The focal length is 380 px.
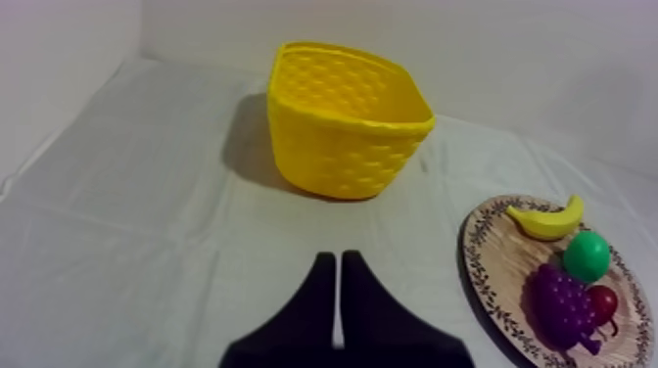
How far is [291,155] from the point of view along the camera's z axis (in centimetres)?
40.8

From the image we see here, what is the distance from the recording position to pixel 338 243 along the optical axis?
15.40 inches

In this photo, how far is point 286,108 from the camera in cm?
36.6

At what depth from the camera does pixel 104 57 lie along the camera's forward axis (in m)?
0.51

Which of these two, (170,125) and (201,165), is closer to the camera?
(201,165)

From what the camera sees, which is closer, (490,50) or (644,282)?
(644,282)

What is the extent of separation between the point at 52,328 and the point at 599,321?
1.803 feet

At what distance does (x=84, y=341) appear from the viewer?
0.784 ft

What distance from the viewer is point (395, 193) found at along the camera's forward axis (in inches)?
18.99

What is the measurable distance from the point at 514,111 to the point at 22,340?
845 mm

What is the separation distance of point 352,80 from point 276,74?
0.615 feet

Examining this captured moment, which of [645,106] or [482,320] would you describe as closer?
[482,320]

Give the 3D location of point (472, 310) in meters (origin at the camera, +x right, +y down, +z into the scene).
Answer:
(0.147, 0.127, 0.353)

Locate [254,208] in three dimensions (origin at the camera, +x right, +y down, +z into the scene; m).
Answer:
(-0.081, 0.024, 0.405)

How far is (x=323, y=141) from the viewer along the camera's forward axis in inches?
14.97

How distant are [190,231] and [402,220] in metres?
0.24

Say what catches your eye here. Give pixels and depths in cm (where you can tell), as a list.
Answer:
- basket [345,117]
- grapes [558,306]: 31.8 cm

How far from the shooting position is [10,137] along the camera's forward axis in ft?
1.07
